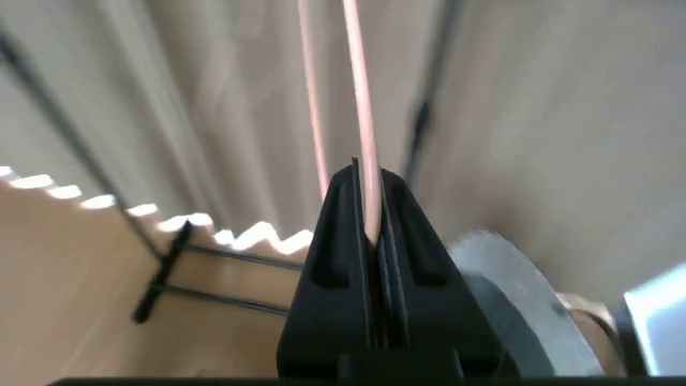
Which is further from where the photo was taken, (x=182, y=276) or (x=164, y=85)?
(x=182, y=276)

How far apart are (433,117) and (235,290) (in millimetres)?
780

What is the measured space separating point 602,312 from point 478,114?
835 mm

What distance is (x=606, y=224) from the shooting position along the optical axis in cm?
85.5

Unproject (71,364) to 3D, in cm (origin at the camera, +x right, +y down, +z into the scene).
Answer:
(-74.4, 47.3, 96.1)

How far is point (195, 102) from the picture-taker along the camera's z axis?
0.747 metres

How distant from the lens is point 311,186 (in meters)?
0.977

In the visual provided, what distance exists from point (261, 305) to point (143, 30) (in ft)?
2.534

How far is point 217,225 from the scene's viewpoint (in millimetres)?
1165

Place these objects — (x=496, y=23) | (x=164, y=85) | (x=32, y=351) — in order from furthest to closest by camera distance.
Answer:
1. (x=32, y=351)
2. (x=164, y=85)
3. (x=496, y=23)

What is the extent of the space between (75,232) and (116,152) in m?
0.462

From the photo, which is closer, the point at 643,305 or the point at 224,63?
the point at 224,63

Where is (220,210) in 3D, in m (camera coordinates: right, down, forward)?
(-0.372, 0.055, 1.090)

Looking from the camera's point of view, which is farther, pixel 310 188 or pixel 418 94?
pixel 310 188

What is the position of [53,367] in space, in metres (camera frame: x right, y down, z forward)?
(-0.790, 0.480, 0.957)

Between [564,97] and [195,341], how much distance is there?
1.091 m

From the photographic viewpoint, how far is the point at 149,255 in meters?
1.151

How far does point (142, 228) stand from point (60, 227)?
0.995 feet

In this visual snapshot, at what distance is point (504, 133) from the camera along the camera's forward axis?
2.440 ft

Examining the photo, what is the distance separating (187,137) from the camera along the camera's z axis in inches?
33.26

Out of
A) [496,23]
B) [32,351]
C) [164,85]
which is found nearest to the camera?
[496,23]

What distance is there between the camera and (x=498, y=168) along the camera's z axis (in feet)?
2.719

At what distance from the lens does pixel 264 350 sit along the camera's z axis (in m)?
0.992
